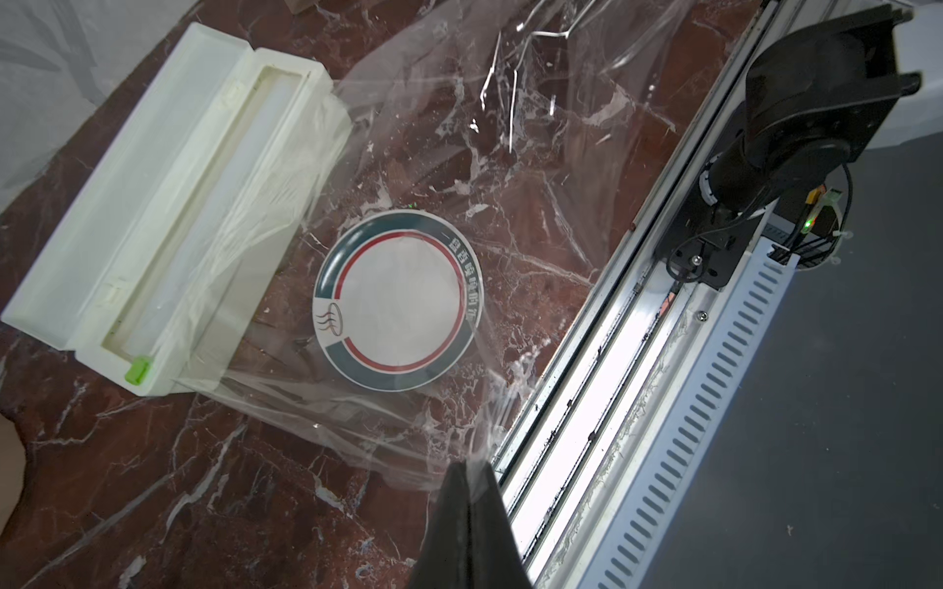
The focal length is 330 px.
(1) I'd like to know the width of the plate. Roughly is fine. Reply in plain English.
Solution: That'd be about 0.18 m.
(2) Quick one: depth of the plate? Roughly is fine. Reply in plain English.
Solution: Depth: 0.36 m.
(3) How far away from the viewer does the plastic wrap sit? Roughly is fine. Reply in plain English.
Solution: That's 0.41 m.
